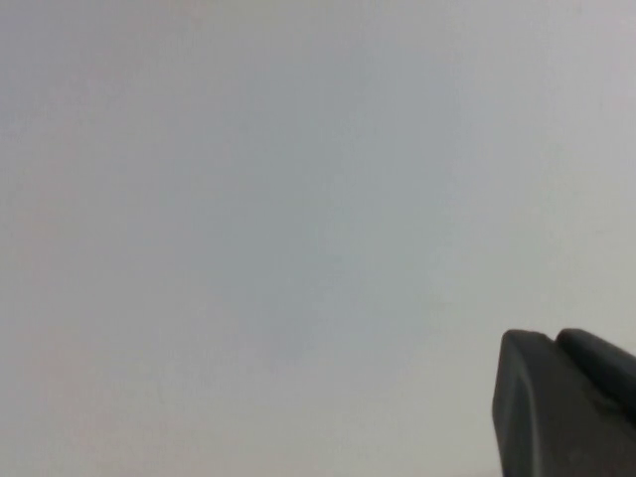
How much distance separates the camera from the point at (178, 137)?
0.551 metres
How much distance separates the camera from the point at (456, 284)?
0.623 metres
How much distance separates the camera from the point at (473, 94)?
0.571 metres
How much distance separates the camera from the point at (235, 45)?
0.533 metres
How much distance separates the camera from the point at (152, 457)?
0.633 metres
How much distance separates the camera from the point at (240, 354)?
0.616 metres
